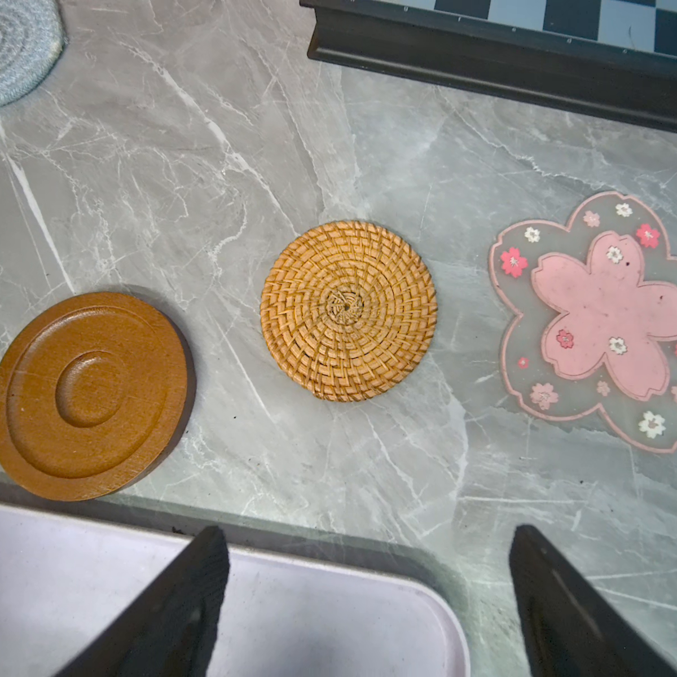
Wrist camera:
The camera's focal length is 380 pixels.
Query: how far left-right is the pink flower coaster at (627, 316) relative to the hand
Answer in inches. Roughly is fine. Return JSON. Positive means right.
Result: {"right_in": 6}
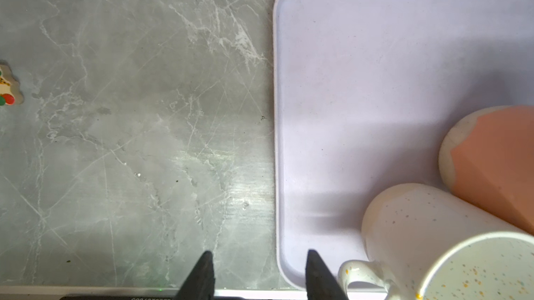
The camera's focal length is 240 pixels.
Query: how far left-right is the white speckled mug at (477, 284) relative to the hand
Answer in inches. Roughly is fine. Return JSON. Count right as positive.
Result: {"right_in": 7}
